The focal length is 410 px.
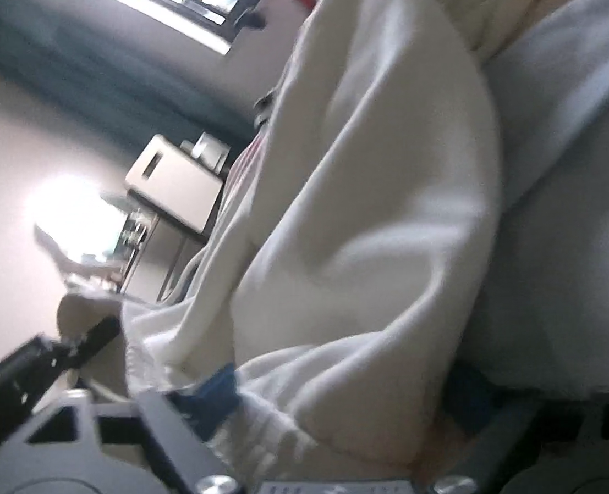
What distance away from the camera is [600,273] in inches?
4.51

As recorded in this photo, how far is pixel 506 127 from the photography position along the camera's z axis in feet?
0.623

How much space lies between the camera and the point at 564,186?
0.143 meters

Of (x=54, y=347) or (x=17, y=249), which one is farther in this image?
(x=17, y=249)

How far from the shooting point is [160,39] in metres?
1.697

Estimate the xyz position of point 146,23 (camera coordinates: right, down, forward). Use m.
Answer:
(-0.765, -1.065, 1.636)

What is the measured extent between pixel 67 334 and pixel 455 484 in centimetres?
36.1

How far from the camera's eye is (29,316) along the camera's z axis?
1.419m

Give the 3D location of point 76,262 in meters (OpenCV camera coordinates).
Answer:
(-0.974, 0.050, 1.561)

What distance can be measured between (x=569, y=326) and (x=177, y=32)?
1.983 m

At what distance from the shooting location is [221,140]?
198.7cm

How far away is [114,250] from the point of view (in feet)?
5.807

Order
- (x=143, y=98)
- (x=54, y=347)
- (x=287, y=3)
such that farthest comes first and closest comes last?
(x=143, y=98), (x=287, y=3), (x=54, y=347)

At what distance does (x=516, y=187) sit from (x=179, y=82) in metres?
1.933

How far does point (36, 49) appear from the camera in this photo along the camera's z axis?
63.29 inches

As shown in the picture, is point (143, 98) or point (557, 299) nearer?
point (557, 299)

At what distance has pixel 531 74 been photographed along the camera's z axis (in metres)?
0.189

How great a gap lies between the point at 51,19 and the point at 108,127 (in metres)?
0.705

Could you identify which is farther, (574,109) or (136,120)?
(136,120)

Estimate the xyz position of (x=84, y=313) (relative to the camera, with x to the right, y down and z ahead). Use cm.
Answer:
(-19.5, 5.5, 32.2)

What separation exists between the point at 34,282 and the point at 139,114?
3.109ft

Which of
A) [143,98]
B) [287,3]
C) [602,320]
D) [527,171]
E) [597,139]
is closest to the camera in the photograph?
[602,320]

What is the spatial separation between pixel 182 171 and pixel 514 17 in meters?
1.469
